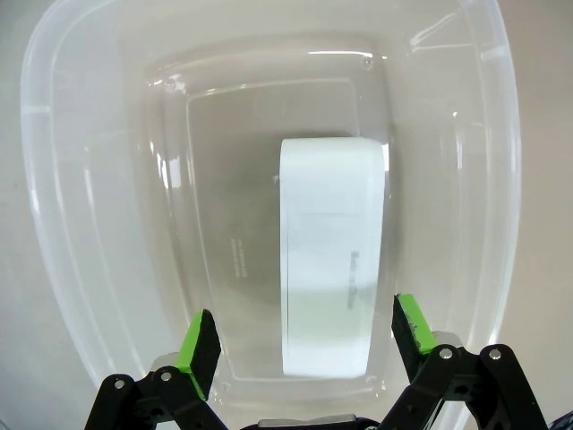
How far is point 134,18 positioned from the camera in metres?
0.16

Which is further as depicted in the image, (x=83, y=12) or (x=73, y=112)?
(x=73, y=112)

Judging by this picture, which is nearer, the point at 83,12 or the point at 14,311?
the point at 83,12

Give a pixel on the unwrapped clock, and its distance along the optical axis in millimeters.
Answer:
(331, 270), 149 millimeters

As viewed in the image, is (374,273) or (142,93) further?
(142,93)

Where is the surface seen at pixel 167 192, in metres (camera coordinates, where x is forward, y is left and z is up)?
(0.215, 0.082, 0.018)

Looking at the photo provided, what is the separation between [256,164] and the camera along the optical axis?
0.21 m

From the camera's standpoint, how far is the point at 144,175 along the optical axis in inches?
8.05

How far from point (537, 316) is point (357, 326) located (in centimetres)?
21.9

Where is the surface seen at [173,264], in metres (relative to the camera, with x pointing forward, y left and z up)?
(0.228, 0.082, -0.034)

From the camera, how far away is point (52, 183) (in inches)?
5.05

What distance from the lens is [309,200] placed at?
0.14m

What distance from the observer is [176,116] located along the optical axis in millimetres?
202

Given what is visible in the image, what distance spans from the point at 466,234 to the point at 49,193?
10.39 inches

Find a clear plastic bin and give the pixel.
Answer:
(99, 179)

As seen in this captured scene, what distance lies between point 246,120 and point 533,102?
0.22m

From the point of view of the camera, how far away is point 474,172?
202 millimetres

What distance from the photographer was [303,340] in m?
0.16

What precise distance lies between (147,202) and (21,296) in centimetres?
21.8
